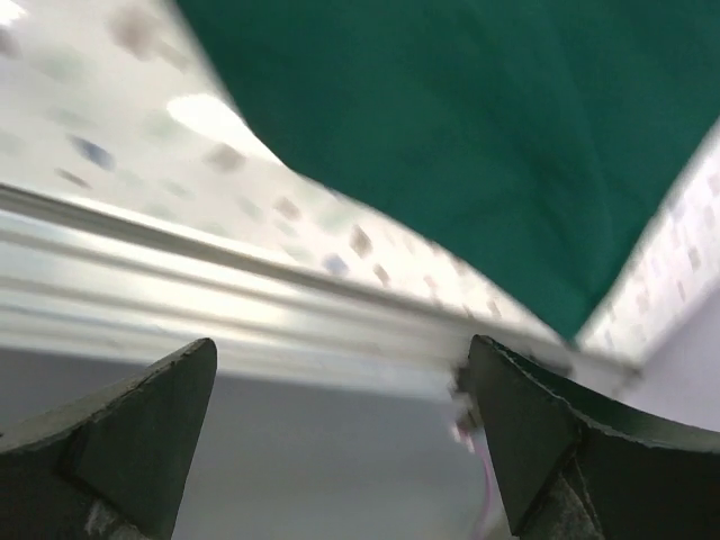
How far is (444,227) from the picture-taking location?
0.33m

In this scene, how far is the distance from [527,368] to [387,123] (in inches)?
7.72

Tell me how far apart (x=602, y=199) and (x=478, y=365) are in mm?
315

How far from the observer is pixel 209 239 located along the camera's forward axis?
0.27 m

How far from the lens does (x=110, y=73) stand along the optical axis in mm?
204

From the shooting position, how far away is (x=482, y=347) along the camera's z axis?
139 millimetres

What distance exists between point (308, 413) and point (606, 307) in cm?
36.0

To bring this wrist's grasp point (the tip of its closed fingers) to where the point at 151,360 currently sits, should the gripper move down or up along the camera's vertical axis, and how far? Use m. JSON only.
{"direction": "down", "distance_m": 0.036}

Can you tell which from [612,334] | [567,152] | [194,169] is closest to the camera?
[194,169]

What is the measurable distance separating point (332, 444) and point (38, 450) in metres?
0.41

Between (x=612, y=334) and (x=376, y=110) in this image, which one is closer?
(x=376, y=110)

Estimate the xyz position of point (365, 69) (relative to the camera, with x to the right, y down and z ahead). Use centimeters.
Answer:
(-0.1, -11.4, 24.4)

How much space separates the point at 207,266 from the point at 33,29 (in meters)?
0.14

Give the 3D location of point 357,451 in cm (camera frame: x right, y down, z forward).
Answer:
(-1.1, 19.2, 47.1)

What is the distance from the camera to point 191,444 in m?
0.13

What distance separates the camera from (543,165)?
0.33 m

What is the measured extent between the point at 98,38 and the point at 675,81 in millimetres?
395

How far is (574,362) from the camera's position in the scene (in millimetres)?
553

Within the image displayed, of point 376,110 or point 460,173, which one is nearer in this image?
point 376,110

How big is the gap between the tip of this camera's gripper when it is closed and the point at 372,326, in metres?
0.22

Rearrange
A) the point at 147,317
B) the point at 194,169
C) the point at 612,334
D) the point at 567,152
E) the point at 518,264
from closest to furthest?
the point at 194,169
the point at 147,317
the point at 567,152
the point at 518,264
the point at 612,334

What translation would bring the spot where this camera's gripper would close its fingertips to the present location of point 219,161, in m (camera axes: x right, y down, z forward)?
(-0.075, -0.088, 0.098)

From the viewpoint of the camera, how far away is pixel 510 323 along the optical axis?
1.467ft

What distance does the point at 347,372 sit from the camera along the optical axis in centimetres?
38.9

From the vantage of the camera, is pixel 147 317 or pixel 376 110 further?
pixel 147 317

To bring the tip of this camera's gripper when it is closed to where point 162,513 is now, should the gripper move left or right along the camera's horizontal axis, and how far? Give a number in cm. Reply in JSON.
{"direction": "left", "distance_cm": 4.3}

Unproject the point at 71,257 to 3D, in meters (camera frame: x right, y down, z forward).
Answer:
(-0.166, -0.009, 0.244)
